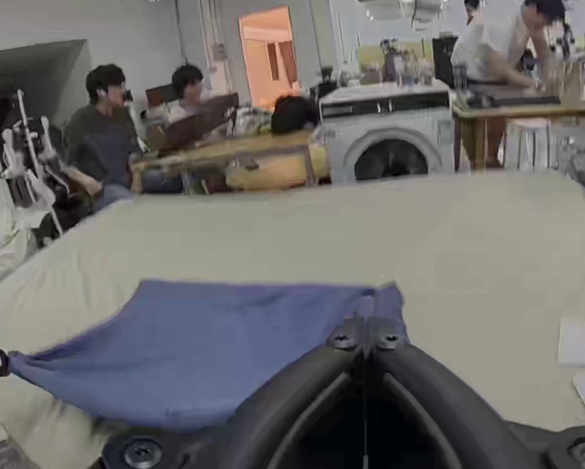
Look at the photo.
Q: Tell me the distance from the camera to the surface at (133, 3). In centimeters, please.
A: 441.3 cm
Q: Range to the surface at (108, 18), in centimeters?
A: 405.7 cm
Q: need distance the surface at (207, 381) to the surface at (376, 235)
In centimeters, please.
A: 52.2 cm
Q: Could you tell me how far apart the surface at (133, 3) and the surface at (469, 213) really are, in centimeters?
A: 636.6 cm
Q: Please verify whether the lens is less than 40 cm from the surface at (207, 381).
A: no
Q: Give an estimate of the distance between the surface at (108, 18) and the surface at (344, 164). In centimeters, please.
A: 528.8 cm
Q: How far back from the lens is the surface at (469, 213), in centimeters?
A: 77.0 cm
